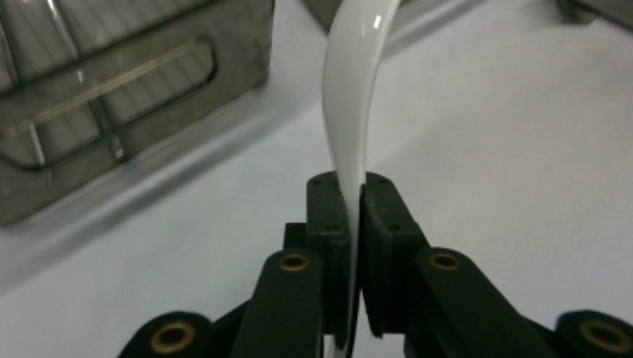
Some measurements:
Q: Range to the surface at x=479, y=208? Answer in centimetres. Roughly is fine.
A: 20 centimetres
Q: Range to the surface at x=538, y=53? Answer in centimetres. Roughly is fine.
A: 24 centimetres
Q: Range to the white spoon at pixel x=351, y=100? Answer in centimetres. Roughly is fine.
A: 10 centimetres
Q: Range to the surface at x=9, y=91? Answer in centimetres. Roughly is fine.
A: 11 centimetres
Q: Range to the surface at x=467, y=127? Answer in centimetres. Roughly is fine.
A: 21 centimetres
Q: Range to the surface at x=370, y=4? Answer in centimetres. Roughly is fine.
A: 10 centimetres
